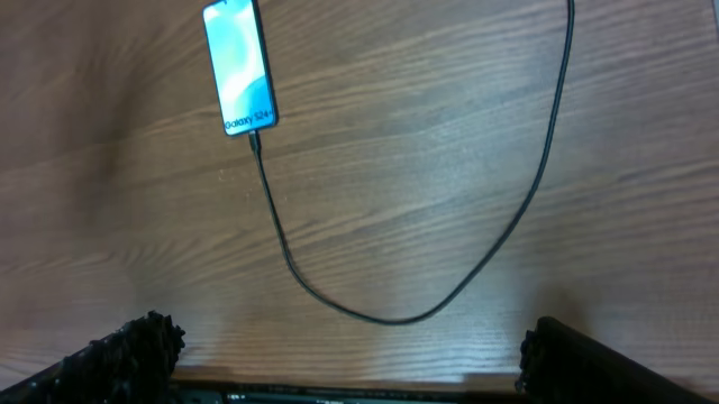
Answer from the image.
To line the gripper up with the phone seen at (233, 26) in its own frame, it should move 0.147 metres to the left and 0.081 metres up.
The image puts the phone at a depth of 0.424 metres.
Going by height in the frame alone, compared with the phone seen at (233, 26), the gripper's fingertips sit lower.
